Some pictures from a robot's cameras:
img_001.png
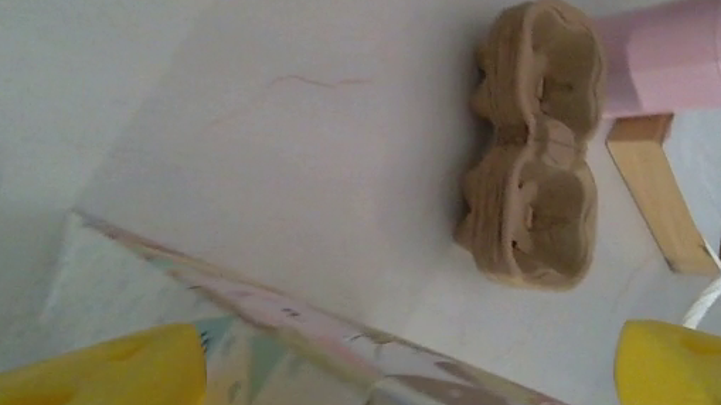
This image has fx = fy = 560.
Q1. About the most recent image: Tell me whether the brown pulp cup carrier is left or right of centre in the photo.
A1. right

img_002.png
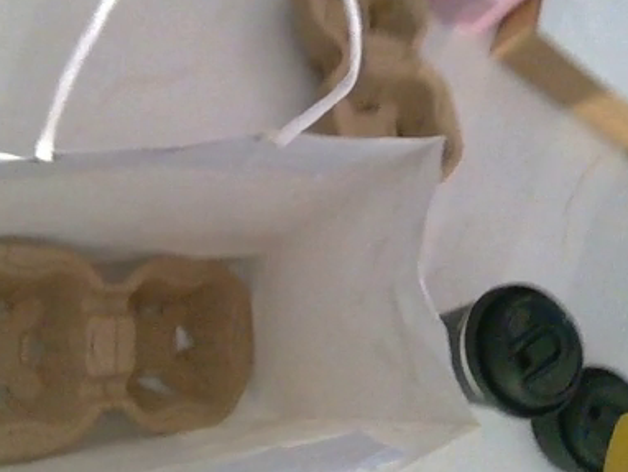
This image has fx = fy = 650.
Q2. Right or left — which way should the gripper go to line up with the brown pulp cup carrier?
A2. left

